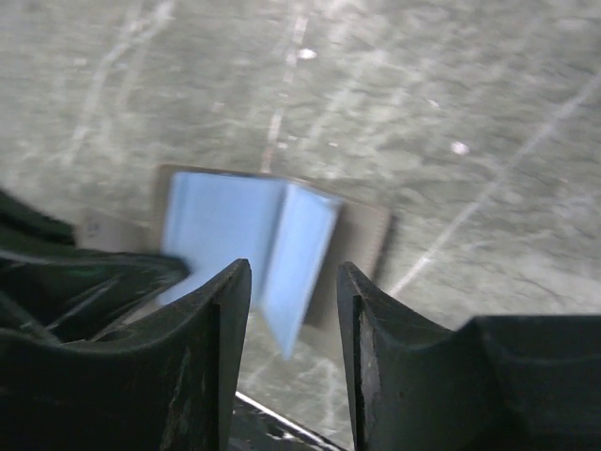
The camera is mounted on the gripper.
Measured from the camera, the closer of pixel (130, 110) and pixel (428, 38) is pixel (428, 38).
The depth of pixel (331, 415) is 26.6 cm.
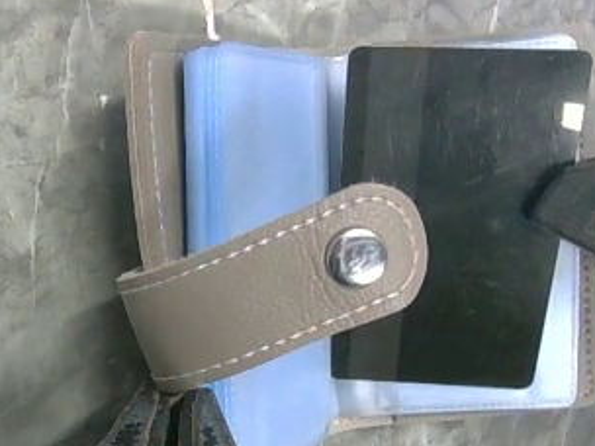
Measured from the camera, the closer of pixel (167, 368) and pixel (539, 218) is pixel (167, 368).
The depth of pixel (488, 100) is 18.6 cm.
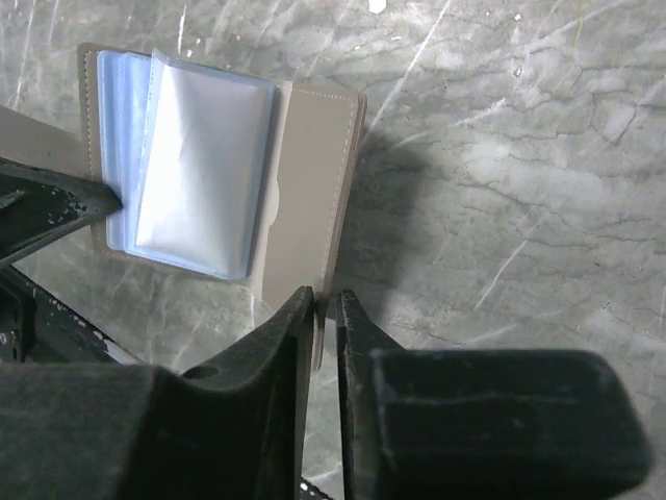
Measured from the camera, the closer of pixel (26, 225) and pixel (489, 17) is pixel (489, 17).
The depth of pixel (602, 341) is 13.6 cm.
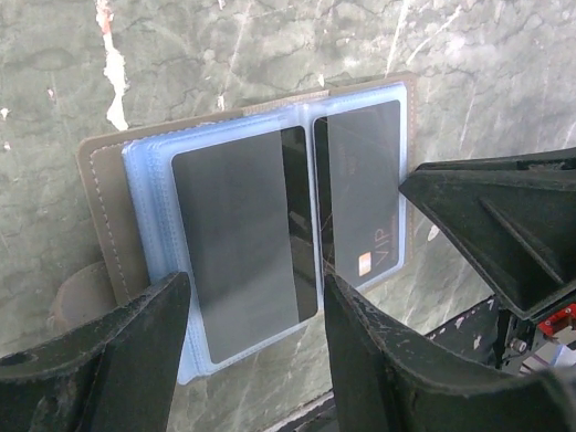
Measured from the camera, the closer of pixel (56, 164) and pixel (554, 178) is pixel (56, 164).
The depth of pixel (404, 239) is 23.3 cm.
